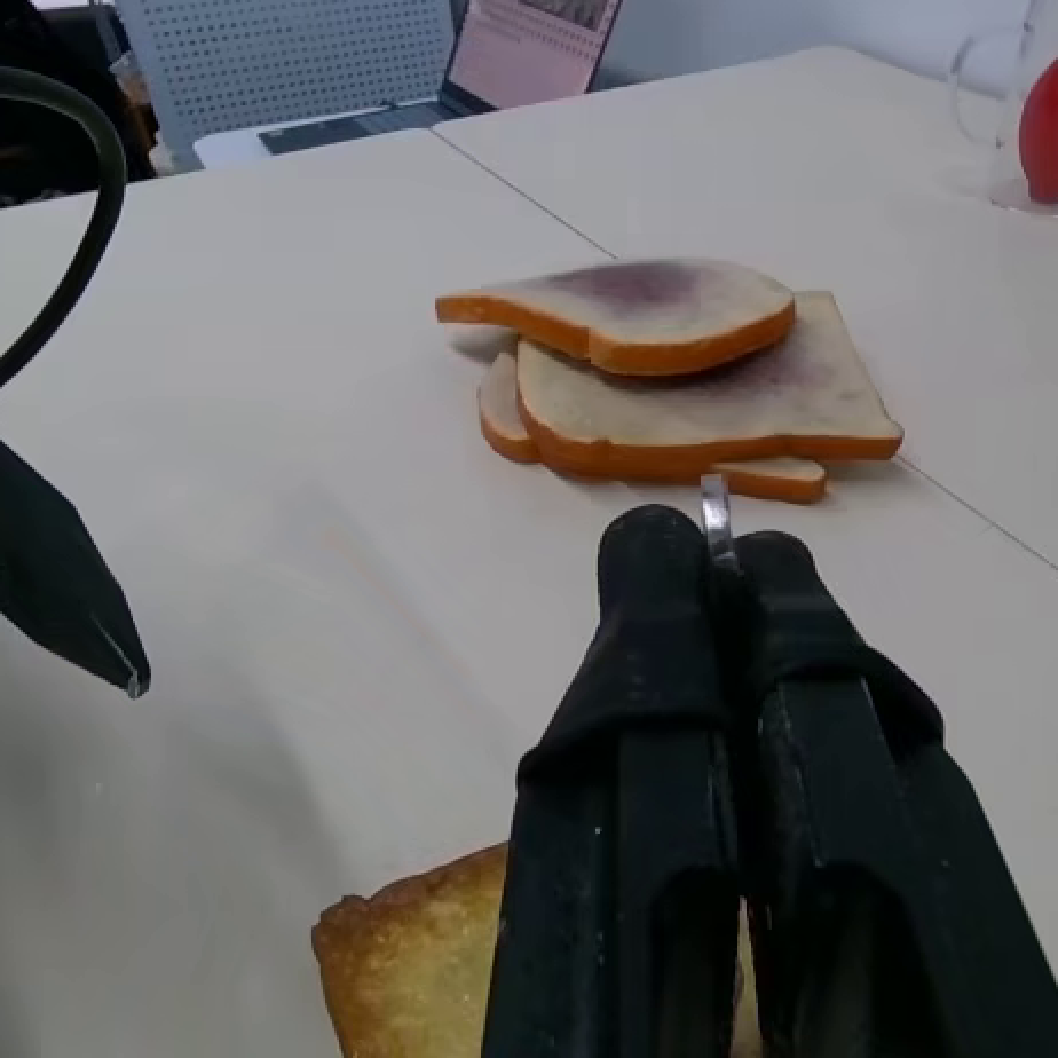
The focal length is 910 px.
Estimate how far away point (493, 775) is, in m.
0.244
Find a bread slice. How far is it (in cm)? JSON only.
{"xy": [656, 319], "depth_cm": 35.2}
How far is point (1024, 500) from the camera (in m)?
0.332
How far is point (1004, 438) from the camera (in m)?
0.361
